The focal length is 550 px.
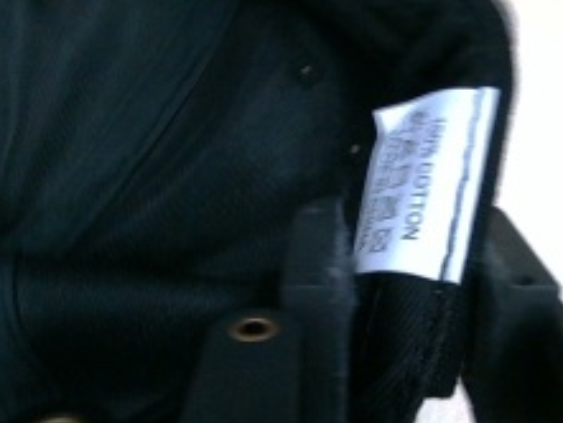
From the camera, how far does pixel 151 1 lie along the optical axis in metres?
0.157

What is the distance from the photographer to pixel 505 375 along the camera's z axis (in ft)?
0.242

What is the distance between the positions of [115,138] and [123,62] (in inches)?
0.89

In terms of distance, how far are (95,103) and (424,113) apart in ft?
0.307

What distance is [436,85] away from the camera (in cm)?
9.3

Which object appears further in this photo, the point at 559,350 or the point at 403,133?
the point at 403,133

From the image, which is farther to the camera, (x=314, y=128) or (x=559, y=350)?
(x=314, y=128)

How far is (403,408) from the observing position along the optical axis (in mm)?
82

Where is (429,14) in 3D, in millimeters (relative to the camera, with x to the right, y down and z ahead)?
(27, -36, 97)

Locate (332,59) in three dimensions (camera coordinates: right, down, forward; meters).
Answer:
(0.013, -0.038, 0.137)

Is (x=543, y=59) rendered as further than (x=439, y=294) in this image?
Yes

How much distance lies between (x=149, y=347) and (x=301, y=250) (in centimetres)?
5.4

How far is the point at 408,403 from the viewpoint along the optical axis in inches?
3.24

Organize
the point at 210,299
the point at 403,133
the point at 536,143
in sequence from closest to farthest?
the point at 403,133 → the point at 210,299 → the point at 536,143

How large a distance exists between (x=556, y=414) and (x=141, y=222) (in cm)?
10.0

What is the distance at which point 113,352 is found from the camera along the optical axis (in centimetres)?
12.5

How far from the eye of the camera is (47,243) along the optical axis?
0.454 feet

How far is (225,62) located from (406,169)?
77 mm

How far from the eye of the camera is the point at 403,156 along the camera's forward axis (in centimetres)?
8.9

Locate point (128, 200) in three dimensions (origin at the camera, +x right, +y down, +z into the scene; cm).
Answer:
(-3.6, -0.3, 13.9)

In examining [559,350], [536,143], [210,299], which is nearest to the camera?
[559,350]

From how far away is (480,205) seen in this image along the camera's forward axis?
8.2 centimetres

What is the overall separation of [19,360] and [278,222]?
6.4 cm
